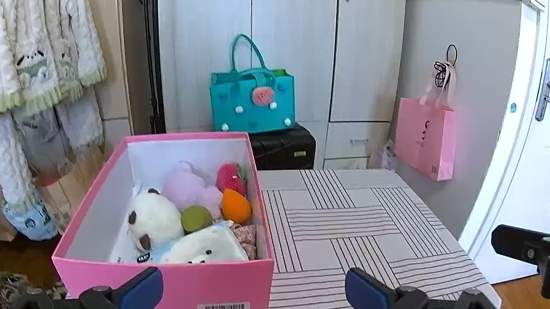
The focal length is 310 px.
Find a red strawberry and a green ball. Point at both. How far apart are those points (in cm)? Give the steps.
Red strawberry: at (230, 177), depth: about 47.9 cm
Green ball: at (195, 219), depth: about 38.9 cm
Gap in the image plane: about 7.2 cm
Depth gap = 47.9 - 38.9 = 9.0 cm
Total distance = sqrt(gap in the image plane^2 + depth gap^2) = sqrt(7.2^2 + 9.0^2) = 11.5 cm
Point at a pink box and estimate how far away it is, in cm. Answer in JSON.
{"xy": [209, 295], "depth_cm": 26.5}
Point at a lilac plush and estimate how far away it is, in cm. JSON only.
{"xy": [190, 189], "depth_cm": 44.1}
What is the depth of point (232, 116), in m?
1.028
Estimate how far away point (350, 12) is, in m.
1.034
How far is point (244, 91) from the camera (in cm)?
98.3
